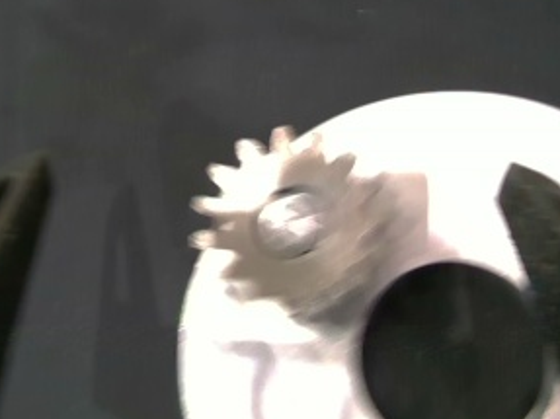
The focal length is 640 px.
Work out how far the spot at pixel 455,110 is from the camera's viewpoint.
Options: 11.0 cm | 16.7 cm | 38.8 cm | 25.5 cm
16.7 cm
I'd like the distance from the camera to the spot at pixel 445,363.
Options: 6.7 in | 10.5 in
6.7 in
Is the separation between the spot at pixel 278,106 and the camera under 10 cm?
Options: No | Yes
No
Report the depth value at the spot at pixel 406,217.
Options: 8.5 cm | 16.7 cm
16.7 cm
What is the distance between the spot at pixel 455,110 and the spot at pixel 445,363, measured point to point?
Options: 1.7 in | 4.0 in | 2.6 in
2.6 in
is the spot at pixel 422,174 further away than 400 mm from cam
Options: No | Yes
No
